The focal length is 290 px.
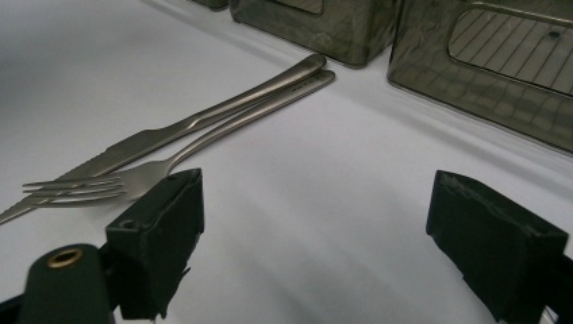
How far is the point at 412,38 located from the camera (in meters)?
0.175

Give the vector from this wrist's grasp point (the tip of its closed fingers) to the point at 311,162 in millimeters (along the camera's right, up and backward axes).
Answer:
(5, 6, -52)

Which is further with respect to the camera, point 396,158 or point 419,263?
point 396,158

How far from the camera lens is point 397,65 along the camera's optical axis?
0.630 ft

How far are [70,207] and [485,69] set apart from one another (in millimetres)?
237

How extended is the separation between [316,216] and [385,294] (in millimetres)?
45

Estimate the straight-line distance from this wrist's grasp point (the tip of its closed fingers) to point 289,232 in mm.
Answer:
38

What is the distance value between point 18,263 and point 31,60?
220 millimetres

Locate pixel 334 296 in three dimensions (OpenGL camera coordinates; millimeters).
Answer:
(19, -54, -118)

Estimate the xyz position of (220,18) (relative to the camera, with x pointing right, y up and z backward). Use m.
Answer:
(-0.065, 0.142, -0.290)

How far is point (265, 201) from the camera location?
0.494ft

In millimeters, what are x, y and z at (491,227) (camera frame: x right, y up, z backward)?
(49, -16, -70)

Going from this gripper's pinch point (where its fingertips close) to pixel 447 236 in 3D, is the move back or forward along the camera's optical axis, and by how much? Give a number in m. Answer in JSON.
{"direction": "back", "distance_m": 0.026}

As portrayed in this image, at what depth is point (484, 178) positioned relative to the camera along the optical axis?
0.150 metres

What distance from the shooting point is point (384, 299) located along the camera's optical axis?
0.116 metres

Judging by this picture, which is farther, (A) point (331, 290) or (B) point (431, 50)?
(B) point (431, 50)

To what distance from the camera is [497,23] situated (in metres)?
0.244

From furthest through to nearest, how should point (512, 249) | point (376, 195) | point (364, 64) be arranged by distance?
point (364, 64) > point (376, 195) > point (512, 249)

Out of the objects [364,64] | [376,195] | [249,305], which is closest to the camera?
[249,305]

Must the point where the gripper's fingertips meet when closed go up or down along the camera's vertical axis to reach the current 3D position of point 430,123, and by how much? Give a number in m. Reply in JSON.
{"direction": "up", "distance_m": 0.030}

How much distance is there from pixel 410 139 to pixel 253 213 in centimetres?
9.9

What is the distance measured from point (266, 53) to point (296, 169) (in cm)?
12.3

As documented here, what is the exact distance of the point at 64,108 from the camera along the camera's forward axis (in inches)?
8.48

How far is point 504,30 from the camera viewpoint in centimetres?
23.7

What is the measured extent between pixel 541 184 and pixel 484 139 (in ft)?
0.114

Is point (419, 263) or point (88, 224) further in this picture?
point (88, 224)

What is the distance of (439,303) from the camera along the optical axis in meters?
0.114
